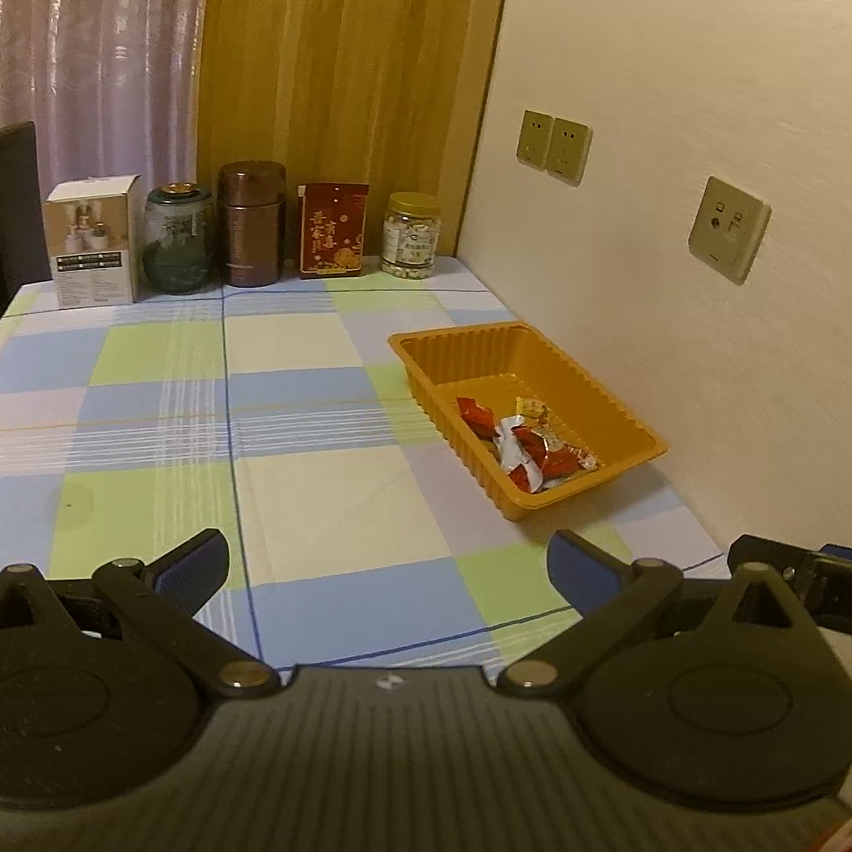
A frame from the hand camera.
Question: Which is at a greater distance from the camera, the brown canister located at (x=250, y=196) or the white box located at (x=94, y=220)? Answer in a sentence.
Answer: In terms of distance to the camera, between the brown canister located at (x=250, y=196) and the white box located at (x=94, y=220) the larger belongs to the brown canister.

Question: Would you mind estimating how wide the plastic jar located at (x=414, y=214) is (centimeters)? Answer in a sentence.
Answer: Side to side, the width of the plastic jar located at (x=414, y=214) is about 9.6 centimeters.

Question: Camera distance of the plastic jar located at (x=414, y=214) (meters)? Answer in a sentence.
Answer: Relative to the camera, the plastic jar located at (x=414, y=214) sits at a depth of 0.780 meters.

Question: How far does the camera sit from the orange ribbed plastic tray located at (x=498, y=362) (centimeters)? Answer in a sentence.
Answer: In camera coordinates, the orange ribbed plastic tray located at (x=498, y=362) has a depth of 62.9 centimeters.

